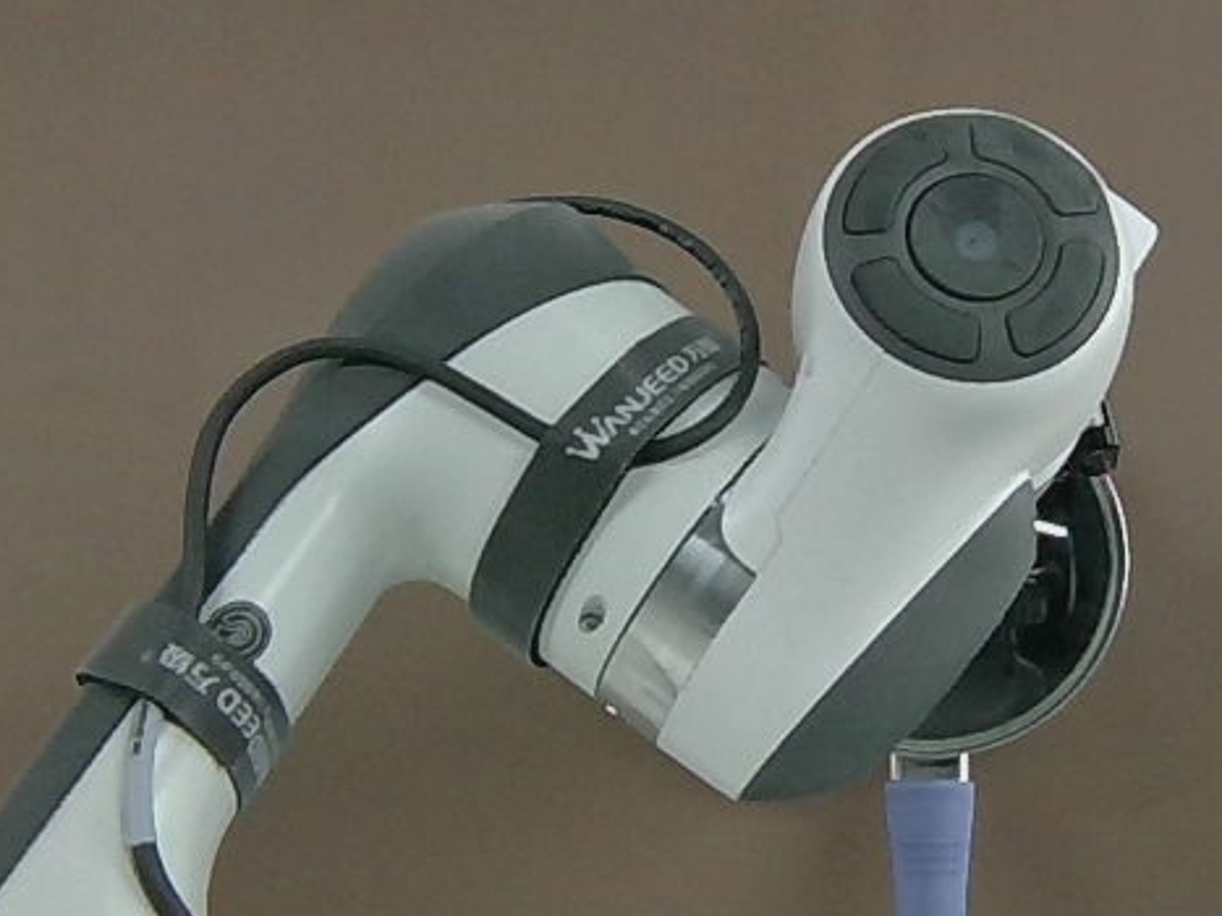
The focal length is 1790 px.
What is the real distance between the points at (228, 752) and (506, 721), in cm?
45.0
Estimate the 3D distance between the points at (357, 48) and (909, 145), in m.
0.574
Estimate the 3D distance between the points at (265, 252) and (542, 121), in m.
0.152
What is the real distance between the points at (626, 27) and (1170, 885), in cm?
50.7
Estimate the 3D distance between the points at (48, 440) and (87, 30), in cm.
21.1
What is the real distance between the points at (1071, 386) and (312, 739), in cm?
55.5
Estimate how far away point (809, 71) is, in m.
0.914
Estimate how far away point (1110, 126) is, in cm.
90.5
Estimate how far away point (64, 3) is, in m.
0.911
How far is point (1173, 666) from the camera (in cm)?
87.0
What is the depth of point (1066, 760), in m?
0.862
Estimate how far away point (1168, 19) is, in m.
0.921
